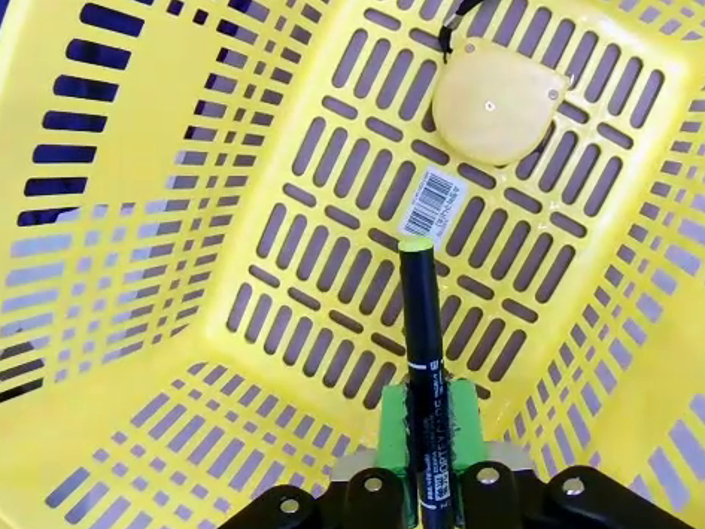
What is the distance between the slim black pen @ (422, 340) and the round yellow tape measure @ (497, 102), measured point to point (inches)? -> 6.1 in
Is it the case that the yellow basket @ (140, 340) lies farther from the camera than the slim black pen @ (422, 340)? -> yes
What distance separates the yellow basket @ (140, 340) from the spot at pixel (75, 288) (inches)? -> 3.0 in
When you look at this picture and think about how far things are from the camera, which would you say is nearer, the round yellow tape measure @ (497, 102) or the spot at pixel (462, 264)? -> the round yellow tape measure @ (497, 102)
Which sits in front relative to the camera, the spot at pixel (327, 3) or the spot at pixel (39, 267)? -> the spot at pixel (39, 267)
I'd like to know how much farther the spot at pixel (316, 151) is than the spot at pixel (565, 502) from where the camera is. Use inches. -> 8.0 in
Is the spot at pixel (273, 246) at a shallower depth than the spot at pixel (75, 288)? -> no
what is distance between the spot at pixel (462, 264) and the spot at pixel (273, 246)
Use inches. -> 4.3 in
